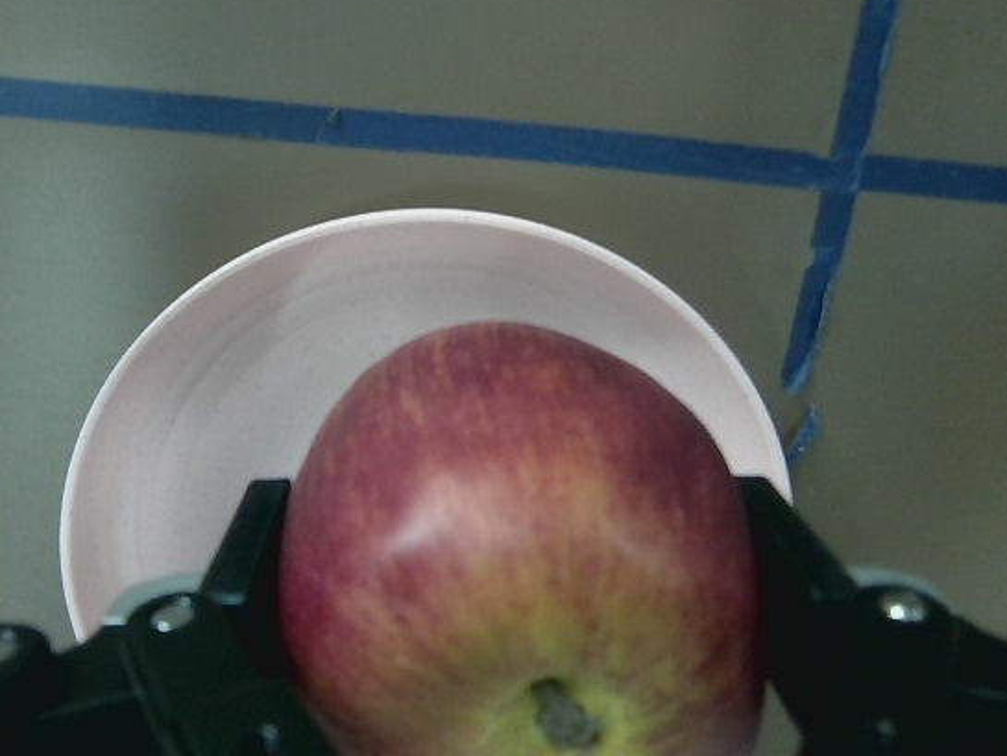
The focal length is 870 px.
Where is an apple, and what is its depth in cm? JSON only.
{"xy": [521, 575], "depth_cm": 11.1}
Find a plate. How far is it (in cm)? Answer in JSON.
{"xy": [217, 400], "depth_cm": 23.3}
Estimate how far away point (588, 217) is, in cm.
23.4
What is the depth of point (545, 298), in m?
0.223
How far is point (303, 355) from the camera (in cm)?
23.4
